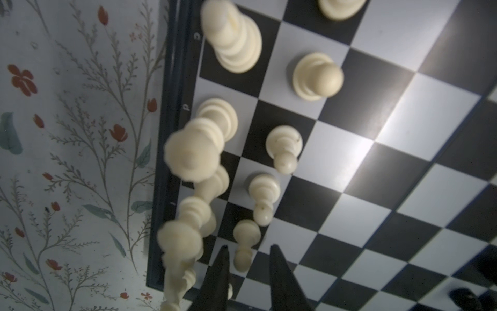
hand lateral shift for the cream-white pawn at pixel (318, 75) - Right by 2 cm.
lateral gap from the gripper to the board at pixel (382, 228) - Right by 7 cm.
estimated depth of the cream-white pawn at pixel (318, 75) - 5 cm.
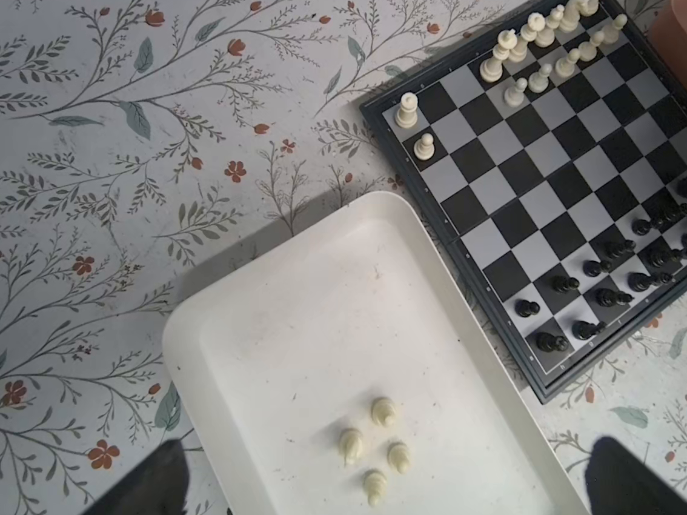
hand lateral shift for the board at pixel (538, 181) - Right by 12 cm.
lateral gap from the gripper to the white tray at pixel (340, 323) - Left by 3 cm.
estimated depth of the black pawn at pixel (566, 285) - 29 cm.
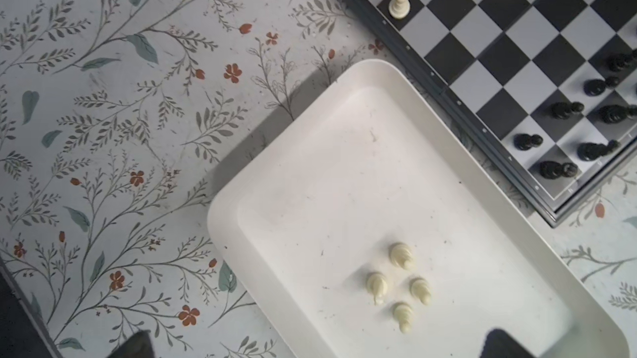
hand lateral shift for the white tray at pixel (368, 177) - Right by 5 cm.
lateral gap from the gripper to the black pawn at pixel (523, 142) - Right by 15 cm.
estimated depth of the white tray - 28 cm.
